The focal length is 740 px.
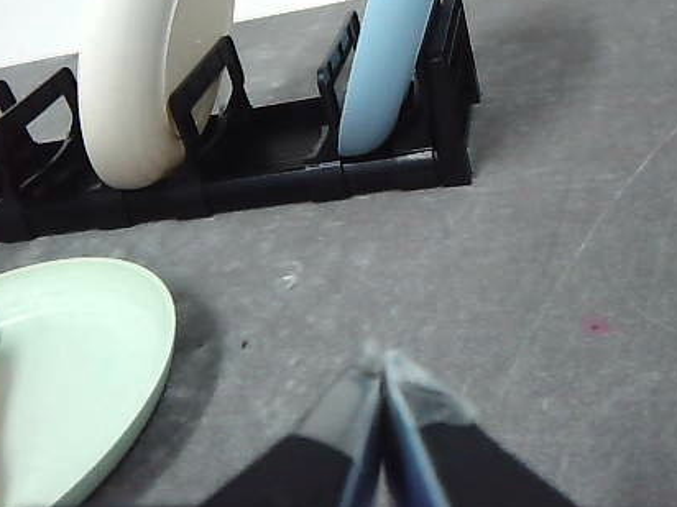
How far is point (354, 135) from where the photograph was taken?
39.3 cm

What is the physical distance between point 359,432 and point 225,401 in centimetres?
23.4

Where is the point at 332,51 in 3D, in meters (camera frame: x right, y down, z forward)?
(-0.003, -0.116, 0.422)

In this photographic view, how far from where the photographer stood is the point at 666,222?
13.05 inches

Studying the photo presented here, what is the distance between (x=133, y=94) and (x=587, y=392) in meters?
0.27

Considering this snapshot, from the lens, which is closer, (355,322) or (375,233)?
(355,322)

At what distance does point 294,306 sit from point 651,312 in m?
0.16

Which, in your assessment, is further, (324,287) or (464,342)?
(324,287)

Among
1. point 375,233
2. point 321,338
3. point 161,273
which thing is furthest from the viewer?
point 161,273

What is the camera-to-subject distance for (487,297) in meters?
0.33

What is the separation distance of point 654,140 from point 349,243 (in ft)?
0.57

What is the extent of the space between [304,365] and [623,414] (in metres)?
0.14

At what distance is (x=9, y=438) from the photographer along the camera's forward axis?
13.48 inches

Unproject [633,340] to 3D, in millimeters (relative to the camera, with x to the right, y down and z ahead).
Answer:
(114, 34, 282)

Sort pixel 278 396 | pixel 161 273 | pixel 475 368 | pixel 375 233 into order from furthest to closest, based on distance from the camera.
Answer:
pixel 161 273, pixel 375 233, pixel 278 396, pixel 475 368

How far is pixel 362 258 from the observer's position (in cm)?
37.9

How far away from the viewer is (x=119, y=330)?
0.38 metres

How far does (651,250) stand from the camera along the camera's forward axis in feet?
1.05

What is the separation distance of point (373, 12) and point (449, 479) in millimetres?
289

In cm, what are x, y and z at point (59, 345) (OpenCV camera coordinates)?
(-14.0, 4.6, 38.8)

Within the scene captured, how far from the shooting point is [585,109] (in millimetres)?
438

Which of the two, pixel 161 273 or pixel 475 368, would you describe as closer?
pixel 475 368

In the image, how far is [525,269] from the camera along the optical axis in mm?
336
